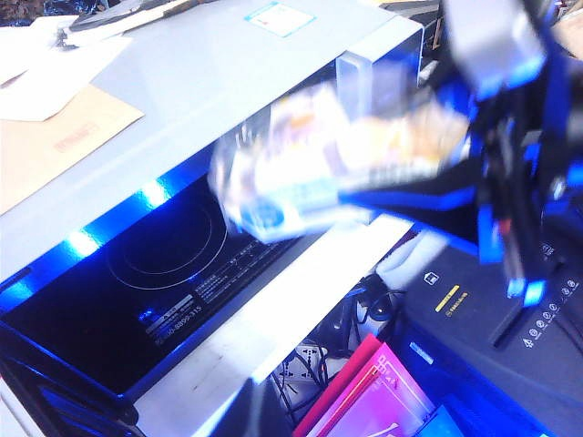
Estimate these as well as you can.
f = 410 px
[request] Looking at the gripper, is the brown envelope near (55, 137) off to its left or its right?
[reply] left
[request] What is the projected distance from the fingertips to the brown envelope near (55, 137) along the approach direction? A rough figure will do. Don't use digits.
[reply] ten inches
